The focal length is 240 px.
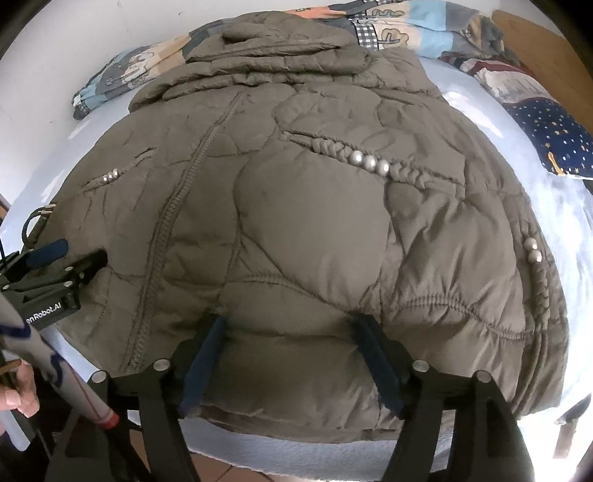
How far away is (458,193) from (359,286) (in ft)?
0.303

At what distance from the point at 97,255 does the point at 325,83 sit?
285 mm

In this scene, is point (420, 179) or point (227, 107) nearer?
point (420, 179)

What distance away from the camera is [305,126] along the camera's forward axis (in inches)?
6.65

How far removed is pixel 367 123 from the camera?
0.168 meters

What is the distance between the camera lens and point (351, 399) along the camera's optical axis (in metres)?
0.084

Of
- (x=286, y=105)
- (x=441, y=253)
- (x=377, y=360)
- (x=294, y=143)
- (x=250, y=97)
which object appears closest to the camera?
(x=377, y=360)

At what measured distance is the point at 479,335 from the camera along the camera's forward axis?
0.084 m

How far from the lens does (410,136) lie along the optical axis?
0.154 metres

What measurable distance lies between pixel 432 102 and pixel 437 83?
25.5 centimetres

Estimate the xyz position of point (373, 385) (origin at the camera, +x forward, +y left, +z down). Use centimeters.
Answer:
(8.6, -3.5, 6.3)

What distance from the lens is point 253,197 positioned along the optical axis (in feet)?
0.436

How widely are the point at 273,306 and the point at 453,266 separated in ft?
0.304

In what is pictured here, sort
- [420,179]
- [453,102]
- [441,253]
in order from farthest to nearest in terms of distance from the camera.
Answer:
[453,102] → [420,179] → [441,253]

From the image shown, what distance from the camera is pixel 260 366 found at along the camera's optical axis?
0.095 metres

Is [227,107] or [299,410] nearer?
[299,410]

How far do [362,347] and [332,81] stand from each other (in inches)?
10.97

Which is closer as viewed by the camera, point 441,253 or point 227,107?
point 441,253

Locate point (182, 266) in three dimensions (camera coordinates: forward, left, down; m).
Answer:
(0.120, 0.063, 0.013)

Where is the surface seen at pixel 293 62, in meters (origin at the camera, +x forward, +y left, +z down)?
(0.227, 0.003, -0.219)

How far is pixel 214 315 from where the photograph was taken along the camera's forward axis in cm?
10.0

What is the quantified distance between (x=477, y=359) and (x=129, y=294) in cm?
20.2

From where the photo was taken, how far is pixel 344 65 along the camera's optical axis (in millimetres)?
218
